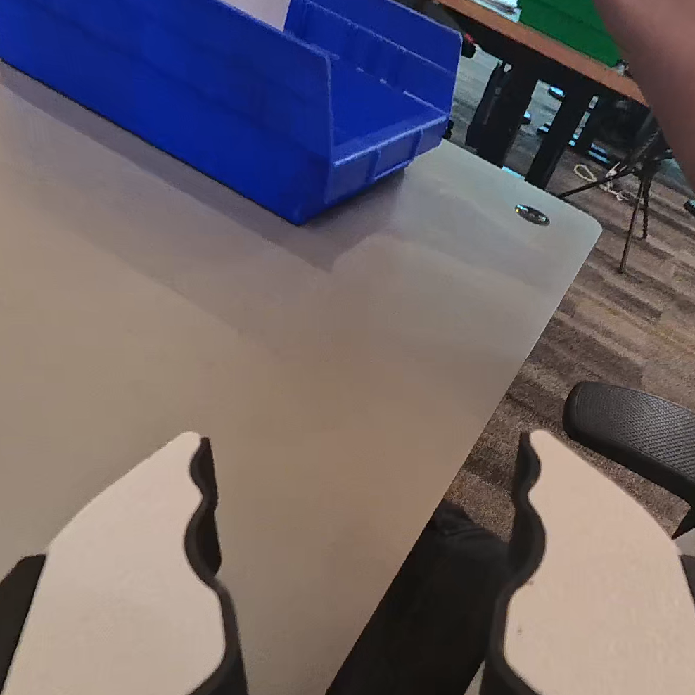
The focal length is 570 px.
Need the camera-distance difference: pixel <366, 32> minus the blue bin at <149, 48>.
13.1 cm.
From where this photo was taken, how far away is pixel <211, 110>?
40.1 cm.
i need the depth for pixel <145, 633>
7.0 cm.
I want to know how far pixel <293, 267> is from the camera.
37.0 cm.
Tell me how far into the scene pixel <361, 522> sits, measured from the camera.
22.8 cm.
Is pixel <72, 316> set back farther from the camera than pixel <555, 269>?
No.
What is the direct line distance between pixel <72, 316> and the blue bin at <149, 48>?
20.3 cm.
